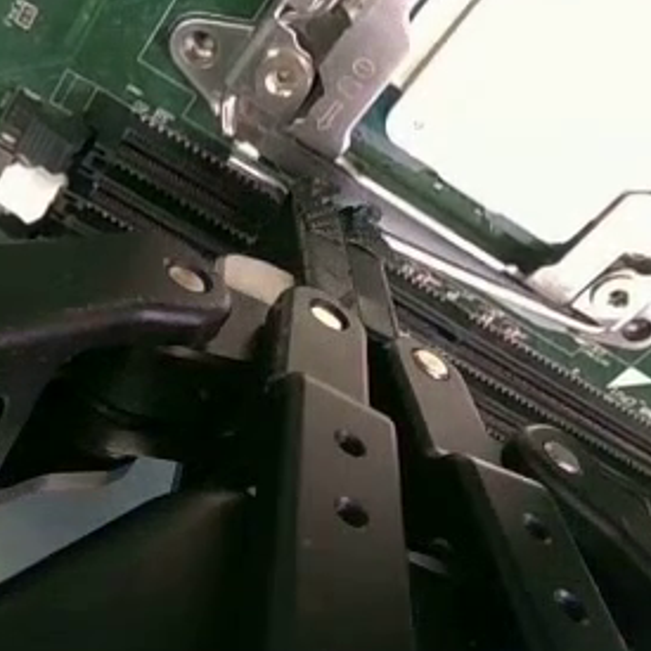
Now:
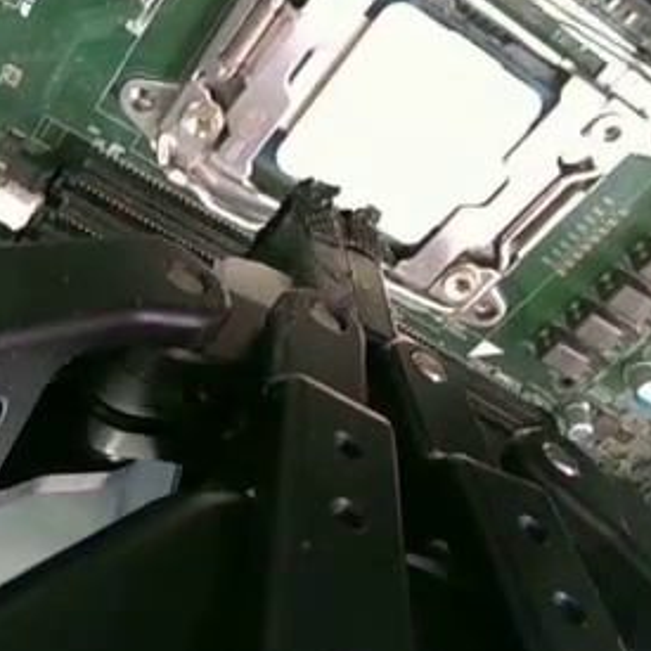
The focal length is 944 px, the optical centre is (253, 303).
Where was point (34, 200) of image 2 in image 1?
[54, 183]
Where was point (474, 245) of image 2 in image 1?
[638, 244]
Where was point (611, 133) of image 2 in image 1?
out of view
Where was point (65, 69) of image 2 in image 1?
[97, 5]
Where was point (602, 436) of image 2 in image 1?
out of view
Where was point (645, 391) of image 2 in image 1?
out of view
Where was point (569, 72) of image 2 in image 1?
out of view
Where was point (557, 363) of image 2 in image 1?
out of view
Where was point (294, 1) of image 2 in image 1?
out of view
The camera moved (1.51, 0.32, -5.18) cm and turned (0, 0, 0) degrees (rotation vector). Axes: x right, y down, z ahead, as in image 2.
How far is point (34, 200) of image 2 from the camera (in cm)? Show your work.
Same point in image 1: (54, 183)
Lens distortion: small
Without the rotation = (54, 183) rotated by (0, 0, 0) degrees = (54, 183)
Parallax in x = 54 − 34 = 20 px
Pixels from centre = 54 − 253 = -199 px
Depth = (focal length × move right − pixels from centre × move ahead) / parallax = (944 × 1.51 − (-199) × (-5.18)) / 20 = (1425.44 − 1030.82) / 20 = 394.62 / 20 = 19.7 cm
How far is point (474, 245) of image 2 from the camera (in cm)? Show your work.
Same point in image 1: (638, 244)
Lens distortion: small
Without the rotation = (638, 244) rotated by (0, 0, 0) degrees = (638, 244)
Parallax in x = 638 − 474 = 164 px
Pixels from centre = 638 − 253 = 385 px
Depth = (focal length × move right − pixels from centre × move ahead) / parallax = (944 × 1.51 − 385 × (-5.18)) / 164 = (1425.44 − (-1994.3)) / 164 = 3419.74 / 164 = 20.9 cm
